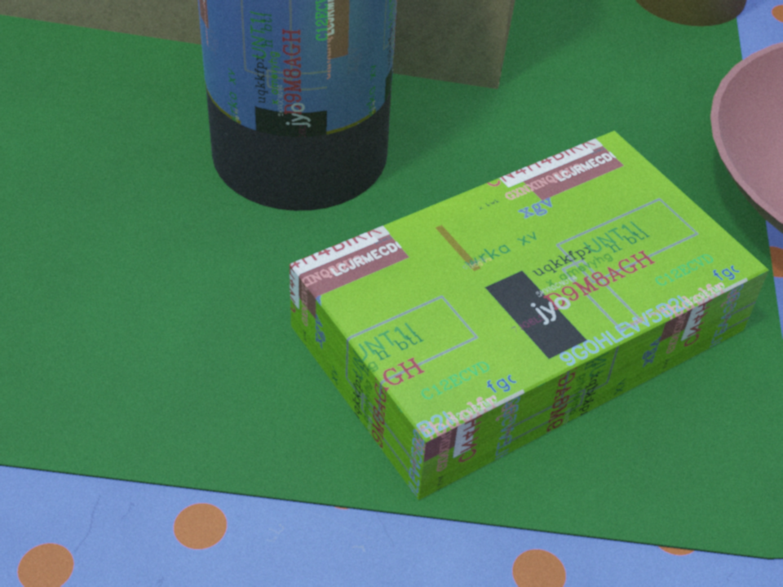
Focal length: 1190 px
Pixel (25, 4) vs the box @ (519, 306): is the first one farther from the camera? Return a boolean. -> True
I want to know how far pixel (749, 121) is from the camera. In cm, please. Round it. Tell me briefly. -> Roughly 52 cm from the viewpoint.
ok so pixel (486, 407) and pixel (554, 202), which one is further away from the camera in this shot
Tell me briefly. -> pixel (554, 202)
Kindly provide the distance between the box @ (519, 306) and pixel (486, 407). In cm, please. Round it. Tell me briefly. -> 5 cm
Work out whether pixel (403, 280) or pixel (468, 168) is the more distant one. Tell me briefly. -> Pixel (468, 168), it's more distant.
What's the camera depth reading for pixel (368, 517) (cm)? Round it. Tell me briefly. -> That's 40 cm.
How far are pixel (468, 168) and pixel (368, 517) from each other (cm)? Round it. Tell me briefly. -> ~18 cm
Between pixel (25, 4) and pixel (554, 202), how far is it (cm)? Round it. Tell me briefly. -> Approximately 28 cm.
